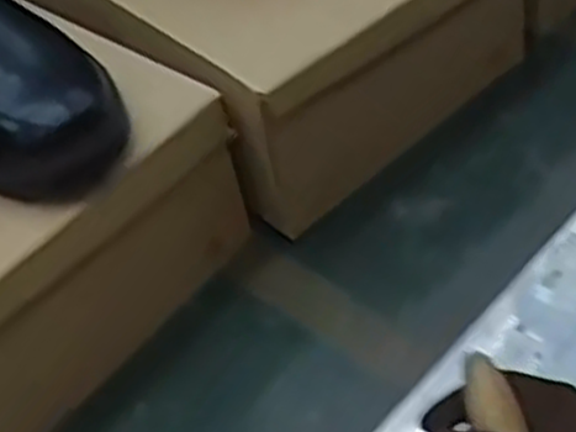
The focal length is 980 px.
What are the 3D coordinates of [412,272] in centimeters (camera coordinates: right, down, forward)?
(8.2, 3.7, 63.7)

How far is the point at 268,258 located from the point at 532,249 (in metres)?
0.175

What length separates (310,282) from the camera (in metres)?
0.642

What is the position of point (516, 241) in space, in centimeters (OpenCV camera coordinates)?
(15.1, 1.7, 63.6)

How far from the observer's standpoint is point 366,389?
1.874 feet

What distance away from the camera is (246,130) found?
605 millimetres

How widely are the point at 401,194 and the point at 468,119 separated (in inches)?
4.64

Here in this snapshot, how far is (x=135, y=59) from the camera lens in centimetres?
61.9

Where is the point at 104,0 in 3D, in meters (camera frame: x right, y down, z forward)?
(-0.119, -0.143, 0.674)

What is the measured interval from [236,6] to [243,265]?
168mm

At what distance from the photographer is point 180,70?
2.027 feet

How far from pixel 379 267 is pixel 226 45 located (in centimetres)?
17.2

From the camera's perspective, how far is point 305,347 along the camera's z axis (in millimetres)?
605

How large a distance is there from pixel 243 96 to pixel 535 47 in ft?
0.949

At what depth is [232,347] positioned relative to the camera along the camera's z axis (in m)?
0.616

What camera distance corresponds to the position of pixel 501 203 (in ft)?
2.154

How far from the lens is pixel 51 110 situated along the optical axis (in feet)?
1.777

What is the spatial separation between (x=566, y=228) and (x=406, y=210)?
0.385 feet
